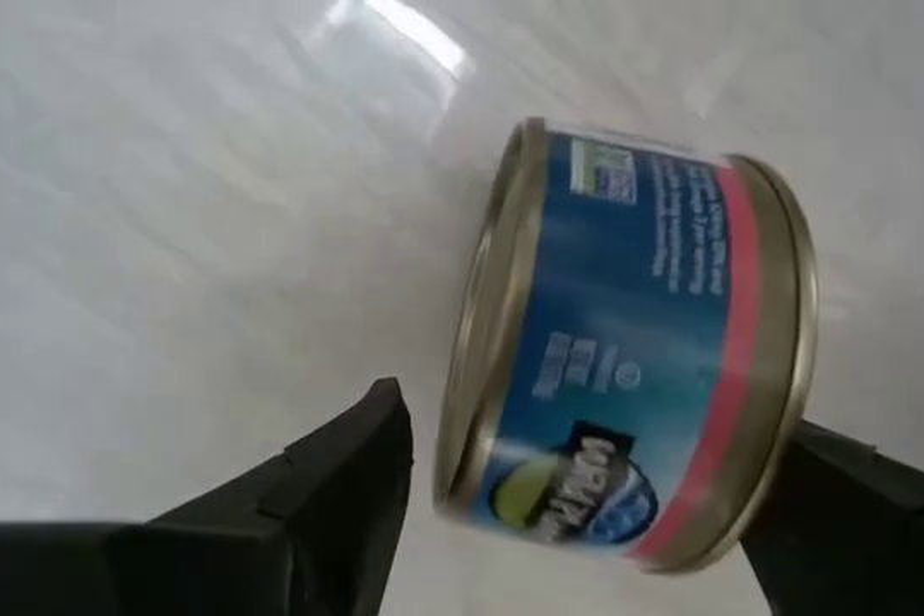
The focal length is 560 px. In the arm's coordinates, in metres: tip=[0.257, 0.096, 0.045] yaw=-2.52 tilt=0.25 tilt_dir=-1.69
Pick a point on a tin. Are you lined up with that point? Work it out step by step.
Tin: pixel (630, 343)
Where the gripper would land: (559, 405)
Error right in the picture ~ 0.000 m
Error up in the picture ~ 0.019 m
Picture right, in the arm's axes = (cos(yaw), sin(yaw)) = (cos(-2.52), sin(-2.52)) = (-0.813, -0.582)
Picture up, in the arm's axes = (-sin(yaw), cos(yaw)) = (0.582, -0.813)
Move = error right * picture right + error up * picture up = 0.000 * (-0.813, -0.582) + 0.019 * (0.582, -0.813) = (0.011, -0.015) m
New position = tip + move = (0.257, 0.096) + (0.011, -0.015) = (0.268, 0.081) m
Distance to move = sqrt(0.011**2 + (-0.015)**2) = 0.019 m
Lined up (within 0.02 m)? 0.019 < 0.02, so yes
